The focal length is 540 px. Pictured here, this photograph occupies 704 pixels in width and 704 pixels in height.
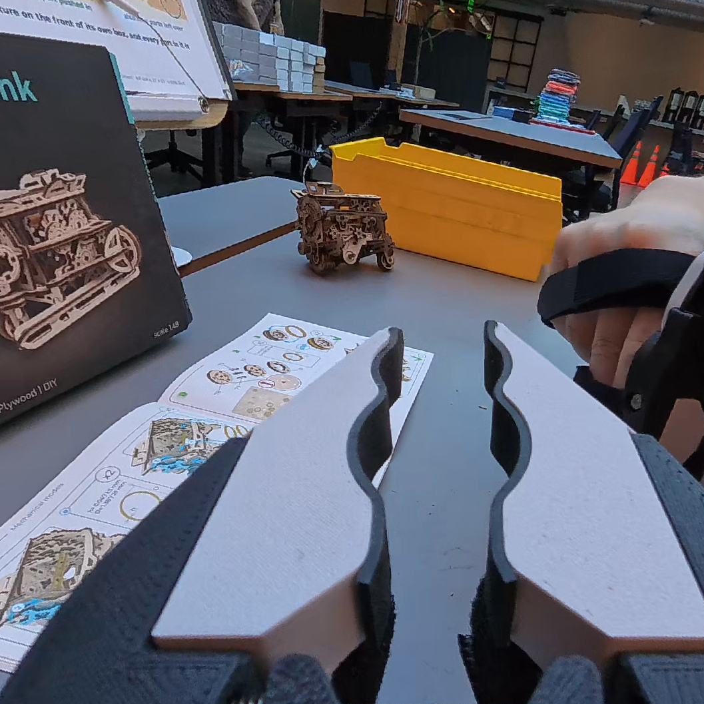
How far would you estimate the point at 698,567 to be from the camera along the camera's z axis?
6.3cm

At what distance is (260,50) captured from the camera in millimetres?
3156

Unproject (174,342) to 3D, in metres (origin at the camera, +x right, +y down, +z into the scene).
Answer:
(-0.117, -0.004, 0.406)

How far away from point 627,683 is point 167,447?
0.269 meters

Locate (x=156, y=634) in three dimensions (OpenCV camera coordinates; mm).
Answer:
(-22, 34, 68)

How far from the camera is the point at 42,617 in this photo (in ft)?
0.697

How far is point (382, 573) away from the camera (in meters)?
0.076

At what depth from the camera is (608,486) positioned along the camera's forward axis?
0.252 feet

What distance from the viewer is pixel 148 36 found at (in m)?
0.457

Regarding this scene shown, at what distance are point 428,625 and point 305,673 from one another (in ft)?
0.579

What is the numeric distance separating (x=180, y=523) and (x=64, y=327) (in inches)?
10.75

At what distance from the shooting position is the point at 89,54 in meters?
0.335

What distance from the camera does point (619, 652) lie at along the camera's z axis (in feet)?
0.184

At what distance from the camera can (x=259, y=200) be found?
2.668 feet

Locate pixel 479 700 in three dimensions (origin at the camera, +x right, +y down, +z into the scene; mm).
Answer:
(48, 129, 186)
